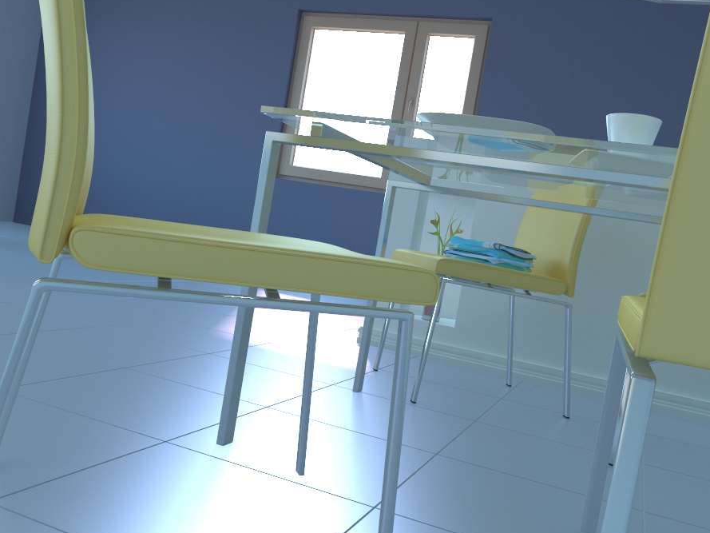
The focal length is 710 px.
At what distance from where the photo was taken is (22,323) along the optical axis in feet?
2.18

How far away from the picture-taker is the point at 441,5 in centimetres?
486

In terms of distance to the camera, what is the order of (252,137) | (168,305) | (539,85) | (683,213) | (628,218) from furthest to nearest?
(252,137)
(539,85)
(168,305)
(628,218)
(683,213)

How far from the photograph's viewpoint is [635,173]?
115 centimetres

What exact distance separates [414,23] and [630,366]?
4.61 m

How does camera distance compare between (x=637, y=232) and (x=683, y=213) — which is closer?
(x=683, y=213)

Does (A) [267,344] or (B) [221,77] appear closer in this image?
(A) [267,344]

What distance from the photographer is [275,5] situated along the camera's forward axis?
211 inches

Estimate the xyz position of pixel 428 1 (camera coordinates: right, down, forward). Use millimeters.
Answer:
(510, -1834, 4897)

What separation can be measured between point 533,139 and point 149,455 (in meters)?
0.77

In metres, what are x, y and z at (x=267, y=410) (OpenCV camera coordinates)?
(-0.19, 0.31, 1.52)

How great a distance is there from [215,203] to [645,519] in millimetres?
4675

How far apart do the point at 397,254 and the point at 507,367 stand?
0.54 metres

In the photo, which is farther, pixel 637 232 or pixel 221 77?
pixel 221 77

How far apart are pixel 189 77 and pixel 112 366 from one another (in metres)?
4.36

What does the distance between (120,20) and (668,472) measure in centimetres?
565

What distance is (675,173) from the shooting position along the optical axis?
2.25ft

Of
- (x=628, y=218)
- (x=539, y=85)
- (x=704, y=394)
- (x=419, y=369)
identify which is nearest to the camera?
(x=628, y=218)

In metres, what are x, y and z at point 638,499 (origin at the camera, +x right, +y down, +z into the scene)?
(0.53, 0.44, 1.32)

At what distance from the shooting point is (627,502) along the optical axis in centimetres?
68

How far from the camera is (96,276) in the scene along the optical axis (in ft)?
11.1

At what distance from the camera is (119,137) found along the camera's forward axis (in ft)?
19.3

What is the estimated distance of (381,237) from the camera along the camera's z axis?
1.81m
